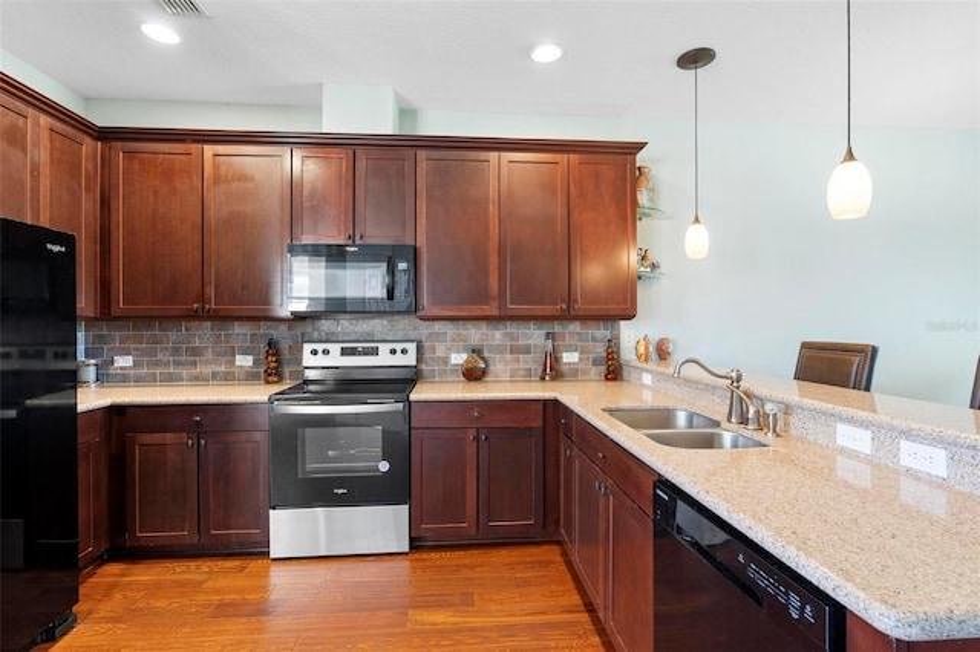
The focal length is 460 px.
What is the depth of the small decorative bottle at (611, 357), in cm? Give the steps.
Edge pixels: (611, 339), (611, 381)
Physical size: about 28.9 cm
Apparent size = 381 - 339 = 42 px
Depth = focal length * physical size / apparent size = 460 * 28.9 / 42 = 316.5 cm
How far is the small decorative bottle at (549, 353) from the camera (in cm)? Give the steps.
Edge pixels: (552, 332), (546, 381)
Physical size: about 33.5 cm
Apparent size = sqrt((552 - 546)^2 + (381 - 332)^2) = 49 px
Depth = focal length * physical size / apparent size = 460 * 33.5 / 49 = 314.5 cm
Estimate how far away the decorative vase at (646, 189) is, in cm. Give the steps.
Edge pixels: (644, 164), (646, 208)
Physical size: about 29.9 cm
Apparent size = sqrt((646 - 644)^2 + (208 - 164)^2) = 44 px
Depth = focal length * physical size / apparent size = 460 * 29.9 / 44 = 312.6 cm
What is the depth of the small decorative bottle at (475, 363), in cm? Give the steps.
Edge pixels: (474, 348), (474, 381)
Physical size: about 21.5 cm
Apparent size = 381 - 348 = 33 px
Depth = focal length * physical size / apparent size = 460 * 21.5 / 33 = 299.7 cm
